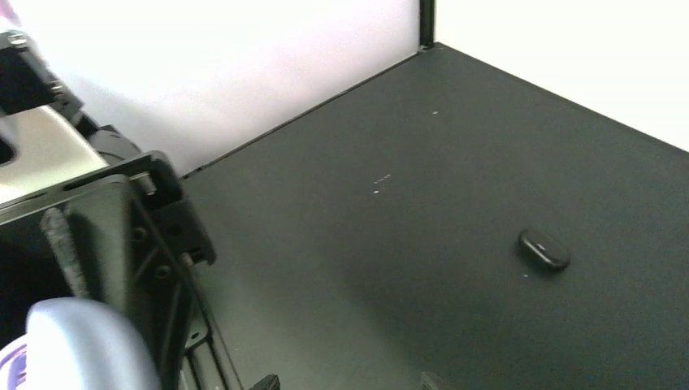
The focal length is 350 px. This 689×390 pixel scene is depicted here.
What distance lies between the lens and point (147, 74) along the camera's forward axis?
23.55 inches

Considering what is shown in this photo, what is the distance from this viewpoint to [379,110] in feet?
2.38

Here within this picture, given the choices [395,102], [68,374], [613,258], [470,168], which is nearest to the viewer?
[68,374]

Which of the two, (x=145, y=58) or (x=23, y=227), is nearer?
(x=23, y=227)

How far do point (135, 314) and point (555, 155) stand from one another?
0.63 meters

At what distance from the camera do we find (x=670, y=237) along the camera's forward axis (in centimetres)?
45.1

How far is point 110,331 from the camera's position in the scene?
0.292 ft

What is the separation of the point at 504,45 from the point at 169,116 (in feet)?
2.24

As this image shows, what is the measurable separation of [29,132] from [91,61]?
1.744 ft

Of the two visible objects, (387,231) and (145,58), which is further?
(145,58)

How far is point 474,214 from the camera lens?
1.719 feet

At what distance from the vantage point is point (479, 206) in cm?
53.1

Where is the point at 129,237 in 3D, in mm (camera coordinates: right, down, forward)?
(-76, 15, 125)

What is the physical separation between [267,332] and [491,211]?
361 mm

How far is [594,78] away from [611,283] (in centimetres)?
37.4

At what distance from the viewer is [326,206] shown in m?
0.58

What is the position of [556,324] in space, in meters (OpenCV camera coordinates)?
(0.253, 0.151, 0.408)

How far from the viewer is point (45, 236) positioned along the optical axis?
12.9 centimetres

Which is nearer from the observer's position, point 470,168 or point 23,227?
point 23,227

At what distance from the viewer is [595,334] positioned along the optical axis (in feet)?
1.29

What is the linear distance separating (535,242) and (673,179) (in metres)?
0.25

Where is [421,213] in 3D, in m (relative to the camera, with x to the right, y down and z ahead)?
(0.124, 0.026, 0.542)

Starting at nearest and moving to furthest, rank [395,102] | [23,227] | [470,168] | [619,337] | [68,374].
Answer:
[68,374] < [23,227] < [619,337] < [470,168] < [395,102]
